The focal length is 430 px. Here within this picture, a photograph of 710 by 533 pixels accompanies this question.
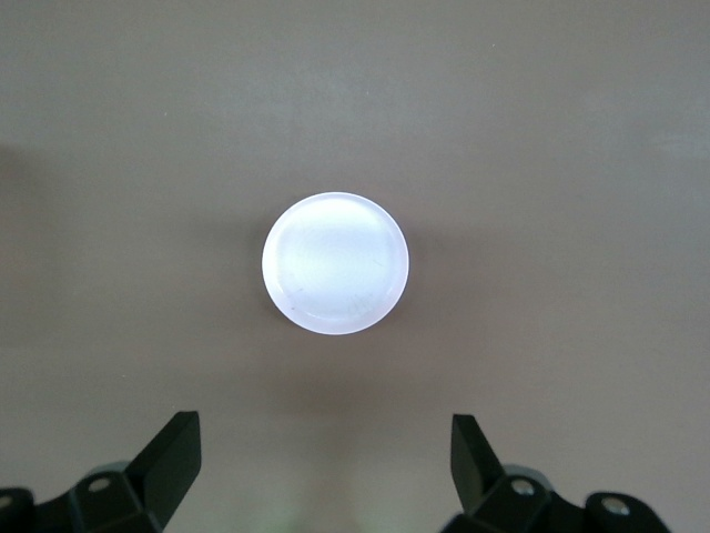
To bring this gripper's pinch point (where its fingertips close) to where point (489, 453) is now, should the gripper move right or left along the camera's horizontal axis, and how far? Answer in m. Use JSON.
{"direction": "right", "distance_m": 0.048}

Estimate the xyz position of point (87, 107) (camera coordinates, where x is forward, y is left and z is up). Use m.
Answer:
(0.499, 0.318, 0.189)

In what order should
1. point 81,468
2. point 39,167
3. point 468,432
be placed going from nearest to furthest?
point 468,432, point 39,167, point 81,468

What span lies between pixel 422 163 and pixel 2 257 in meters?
0.539

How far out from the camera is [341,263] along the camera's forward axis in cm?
55.5

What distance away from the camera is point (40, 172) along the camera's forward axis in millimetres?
513

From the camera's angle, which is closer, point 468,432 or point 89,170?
point 468,432

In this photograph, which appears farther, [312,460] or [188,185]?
[312,460]

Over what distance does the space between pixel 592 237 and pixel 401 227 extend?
261mm

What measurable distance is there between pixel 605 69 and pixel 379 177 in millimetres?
306

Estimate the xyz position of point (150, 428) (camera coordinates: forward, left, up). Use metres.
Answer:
(0.600, 0.293, -0.225)

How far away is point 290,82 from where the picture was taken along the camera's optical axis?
1.658 ft

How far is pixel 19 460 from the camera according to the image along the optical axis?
601 mm

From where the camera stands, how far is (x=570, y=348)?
60.9 centimetres

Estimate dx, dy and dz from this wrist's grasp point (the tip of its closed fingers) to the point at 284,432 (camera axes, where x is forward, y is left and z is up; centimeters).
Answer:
(45.1, 9.5, -17.6)

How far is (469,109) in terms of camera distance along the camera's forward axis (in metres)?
0.524

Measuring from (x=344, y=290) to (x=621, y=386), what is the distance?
0.437m

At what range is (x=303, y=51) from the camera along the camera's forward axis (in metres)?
0.498

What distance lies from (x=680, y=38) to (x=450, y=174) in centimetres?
32.1

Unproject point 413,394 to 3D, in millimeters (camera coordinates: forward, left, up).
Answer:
(612, -79, -180)

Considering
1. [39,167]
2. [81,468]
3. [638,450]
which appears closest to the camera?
[39,167]

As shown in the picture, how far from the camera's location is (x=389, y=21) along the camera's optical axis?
1.628 feet

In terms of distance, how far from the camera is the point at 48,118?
49.9 centimetres

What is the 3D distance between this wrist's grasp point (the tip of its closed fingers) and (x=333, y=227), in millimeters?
395

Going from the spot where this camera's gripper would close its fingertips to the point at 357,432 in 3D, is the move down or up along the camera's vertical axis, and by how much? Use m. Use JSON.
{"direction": "down", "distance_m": 0.178}

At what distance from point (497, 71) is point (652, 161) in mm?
239

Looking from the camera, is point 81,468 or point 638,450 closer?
point 81,468
